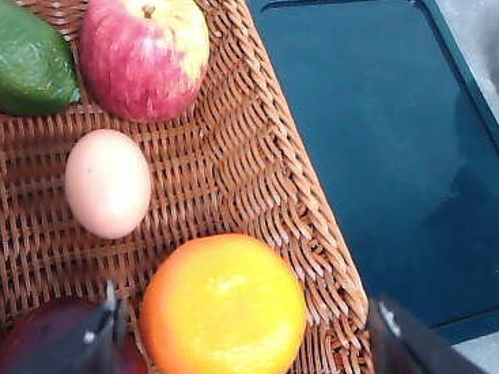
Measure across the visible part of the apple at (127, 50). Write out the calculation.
Real span ≈ 6.8 cm
Opposite edges: (80, 48), (209, 56)
Apparent span = √((209 − 80)² + (56 − 48)²) = 129 px
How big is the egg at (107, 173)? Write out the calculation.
Real span ≈ 5.7 cm
Opposite edges: (107, 129), (107, 238)
Apparent span = 238 − 129 = 109 px
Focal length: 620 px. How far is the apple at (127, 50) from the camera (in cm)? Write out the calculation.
Depth = focal length × real span ÷ apparent span = 620 × 6.8 ÷ 129 = 32.7 cm
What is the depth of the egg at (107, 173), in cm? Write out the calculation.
Depth = focal length × real span ÷ apparent span = 620 × 5.7 ÷ 109 = 32.4 cm
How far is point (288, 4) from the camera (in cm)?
45.8
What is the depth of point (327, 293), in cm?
30.7
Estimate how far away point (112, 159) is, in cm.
31.1
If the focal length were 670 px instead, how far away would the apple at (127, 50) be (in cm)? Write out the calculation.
Depth = focal length × real span ÷ apparent span = 670 × 6.8 ÷ 129 = 35.3 cm
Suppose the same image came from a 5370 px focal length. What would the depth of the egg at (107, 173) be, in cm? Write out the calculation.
Depth = focal length × real span ÷ apparent span = 5370 × 5.7 ÷ 109 = 280.8 cm
